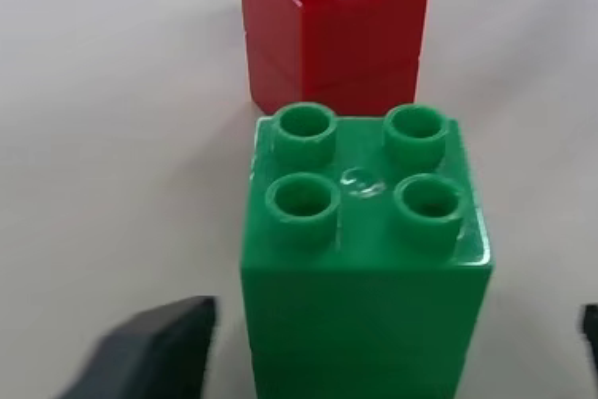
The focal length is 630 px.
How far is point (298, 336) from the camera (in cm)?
9.0
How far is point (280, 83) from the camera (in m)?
0.15
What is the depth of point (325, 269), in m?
0.08
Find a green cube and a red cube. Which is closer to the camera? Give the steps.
Green cube: at (366, 278), depth ≈ 8.4 cm
Red cube: at (334, 23), depth ≈ 13.7 cm
Depths: 8.4 < 13.7
Answer: green cube
